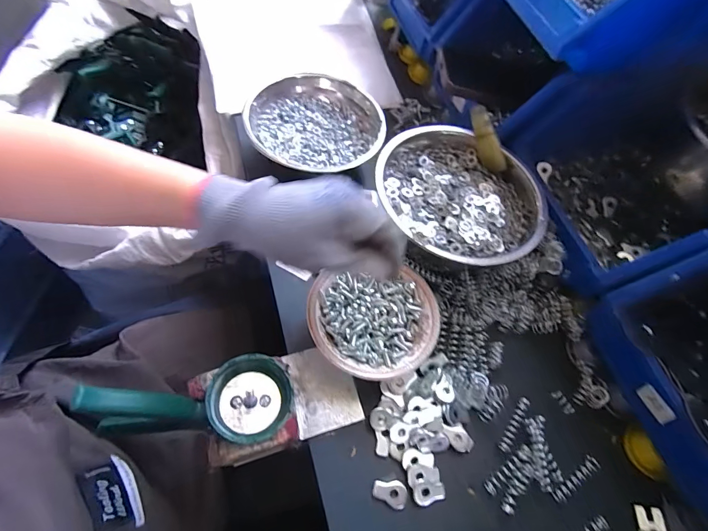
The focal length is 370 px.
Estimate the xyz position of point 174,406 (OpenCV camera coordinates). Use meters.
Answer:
(-0.139, 0.110, 0.284)

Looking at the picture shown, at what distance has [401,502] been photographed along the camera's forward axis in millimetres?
306

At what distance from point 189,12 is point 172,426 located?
0.60 metres

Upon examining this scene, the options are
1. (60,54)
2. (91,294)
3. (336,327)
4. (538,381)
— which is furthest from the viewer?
(91,294)

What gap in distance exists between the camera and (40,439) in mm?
234

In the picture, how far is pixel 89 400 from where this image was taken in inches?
9.74

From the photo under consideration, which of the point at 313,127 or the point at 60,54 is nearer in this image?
the point at 313,127

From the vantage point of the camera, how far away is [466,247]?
1.202 ft

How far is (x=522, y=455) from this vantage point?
33.0cm

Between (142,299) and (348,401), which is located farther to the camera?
(142,299)

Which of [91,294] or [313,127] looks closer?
[313,127]

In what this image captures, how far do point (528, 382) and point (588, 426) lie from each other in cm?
6.4

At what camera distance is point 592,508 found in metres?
0.32

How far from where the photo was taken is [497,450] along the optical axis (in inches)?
13.12

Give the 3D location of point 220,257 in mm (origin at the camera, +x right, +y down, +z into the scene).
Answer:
(-237, -13, 651)

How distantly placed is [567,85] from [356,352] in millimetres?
356

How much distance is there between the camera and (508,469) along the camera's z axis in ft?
1.06

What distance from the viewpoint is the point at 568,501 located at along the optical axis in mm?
317

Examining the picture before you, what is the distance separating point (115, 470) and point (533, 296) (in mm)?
470

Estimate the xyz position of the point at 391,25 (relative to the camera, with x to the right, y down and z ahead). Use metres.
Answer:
(0.068, -0.428, 0.652)

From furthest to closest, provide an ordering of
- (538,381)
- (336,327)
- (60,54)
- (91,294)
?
(91,294), (60,54), (538,381), (336,327)

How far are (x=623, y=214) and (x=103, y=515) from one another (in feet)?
2.23

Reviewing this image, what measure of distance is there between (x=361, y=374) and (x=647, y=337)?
0.26 meters
